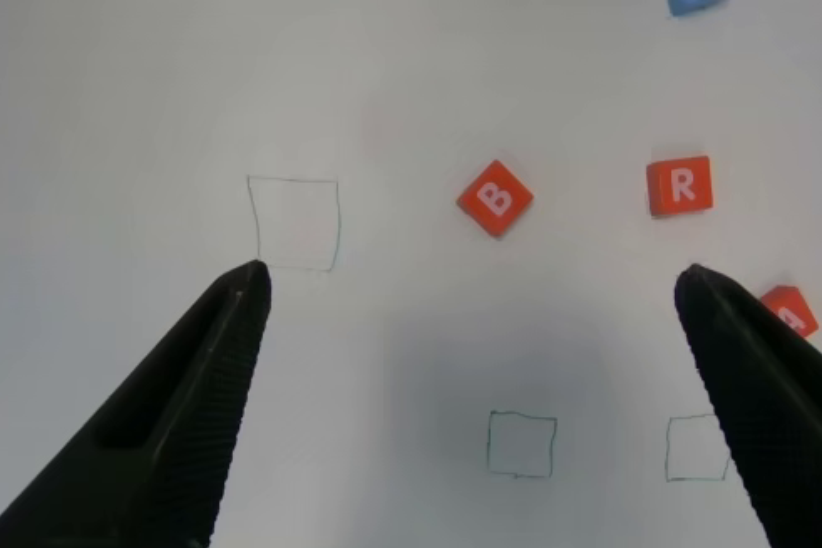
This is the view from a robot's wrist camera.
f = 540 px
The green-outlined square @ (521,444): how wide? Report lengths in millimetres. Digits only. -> 40
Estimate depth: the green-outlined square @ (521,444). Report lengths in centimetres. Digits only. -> 31.6
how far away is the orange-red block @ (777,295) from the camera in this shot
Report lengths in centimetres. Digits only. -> 30.9
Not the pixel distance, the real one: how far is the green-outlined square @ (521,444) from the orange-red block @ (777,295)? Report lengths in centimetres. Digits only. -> 17.0
